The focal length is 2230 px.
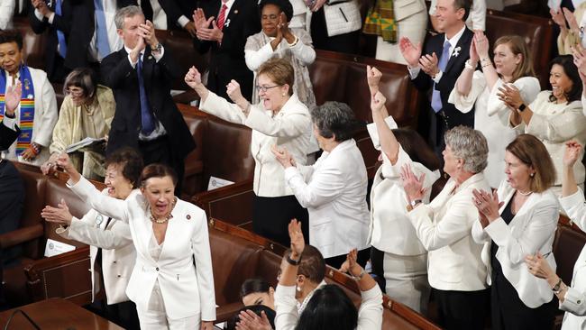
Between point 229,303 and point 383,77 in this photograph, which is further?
point 383,77

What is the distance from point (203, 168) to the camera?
45.0ft

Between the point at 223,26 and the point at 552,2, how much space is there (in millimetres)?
2138

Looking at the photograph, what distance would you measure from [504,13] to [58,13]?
3126 millimetres

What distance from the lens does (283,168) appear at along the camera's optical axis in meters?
10.8

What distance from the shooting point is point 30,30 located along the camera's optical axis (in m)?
17.4

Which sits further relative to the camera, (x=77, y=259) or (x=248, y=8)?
(x=248, y=8)

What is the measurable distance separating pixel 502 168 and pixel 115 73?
208 cm

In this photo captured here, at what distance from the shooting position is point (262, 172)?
1105cm

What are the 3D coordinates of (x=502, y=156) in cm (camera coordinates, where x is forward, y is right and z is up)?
(1159, 109, 4)

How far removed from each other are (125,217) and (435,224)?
1.33 m

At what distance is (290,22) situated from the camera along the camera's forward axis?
1459 cm

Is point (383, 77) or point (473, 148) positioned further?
point (383, 77)

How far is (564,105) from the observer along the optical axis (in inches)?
436

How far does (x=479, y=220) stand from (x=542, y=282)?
1.22 feet

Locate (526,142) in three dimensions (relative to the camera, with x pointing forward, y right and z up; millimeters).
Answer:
(8820, 926, 87)

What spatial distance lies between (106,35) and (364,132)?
2533mm

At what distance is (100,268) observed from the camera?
1041 cm

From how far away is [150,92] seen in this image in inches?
452

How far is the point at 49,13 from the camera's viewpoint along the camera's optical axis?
15.9 meters

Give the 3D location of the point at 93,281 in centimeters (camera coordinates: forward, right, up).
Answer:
(1052, -94, -55)

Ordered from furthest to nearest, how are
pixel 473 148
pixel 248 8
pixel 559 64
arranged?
pixel 248 8
pixel 559 64
pixel 473 148

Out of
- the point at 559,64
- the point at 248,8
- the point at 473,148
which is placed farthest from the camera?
the point at 248,8
